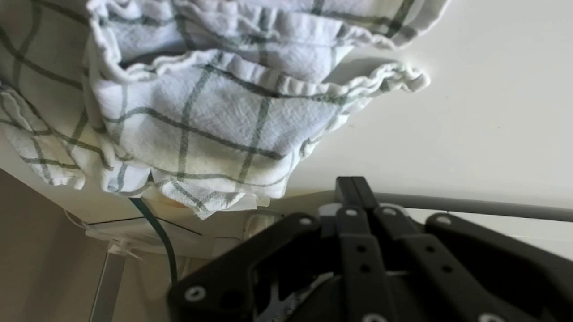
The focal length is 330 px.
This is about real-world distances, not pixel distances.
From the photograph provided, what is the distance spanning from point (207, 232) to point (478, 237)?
1.477 ft

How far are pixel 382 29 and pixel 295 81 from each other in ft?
0.136

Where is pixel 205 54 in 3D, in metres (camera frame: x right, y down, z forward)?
(-0.035, -0.044, 0.135)

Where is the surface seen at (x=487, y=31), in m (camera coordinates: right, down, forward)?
(0.091, -0.060, 0.151)

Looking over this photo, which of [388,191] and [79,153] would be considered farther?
[388,191]

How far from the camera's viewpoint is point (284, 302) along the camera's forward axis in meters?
0.111

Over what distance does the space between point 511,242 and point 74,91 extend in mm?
207

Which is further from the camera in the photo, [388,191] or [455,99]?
[388,191]

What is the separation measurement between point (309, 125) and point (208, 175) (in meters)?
0.073

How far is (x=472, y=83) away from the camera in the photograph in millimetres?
181

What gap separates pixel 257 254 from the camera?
3.97 inches

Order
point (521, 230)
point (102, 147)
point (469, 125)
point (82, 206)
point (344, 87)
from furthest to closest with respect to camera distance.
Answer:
point (82, 206) → point (521, 230) → point (469, 125) → point (102, 147) → point (344, 87)

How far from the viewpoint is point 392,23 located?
0.134m

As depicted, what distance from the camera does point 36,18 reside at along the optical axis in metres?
0.151

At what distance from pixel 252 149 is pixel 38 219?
0.809 metres

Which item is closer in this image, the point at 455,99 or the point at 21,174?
the point at 455,99

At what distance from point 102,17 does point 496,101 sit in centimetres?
20.2

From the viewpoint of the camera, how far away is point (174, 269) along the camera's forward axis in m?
0.441

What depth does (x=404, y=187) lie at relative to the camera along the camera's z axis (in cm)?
30.8

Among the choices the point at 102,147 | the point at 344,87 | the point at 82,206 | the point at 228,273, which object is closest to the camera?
the point at 228,273

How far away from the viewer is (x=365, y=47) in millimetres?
159

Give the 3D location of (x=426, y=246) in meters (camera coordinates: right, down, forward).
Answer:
(0.041, 0.025, 0.099)

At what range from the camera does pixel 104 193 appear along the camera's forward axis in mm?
400
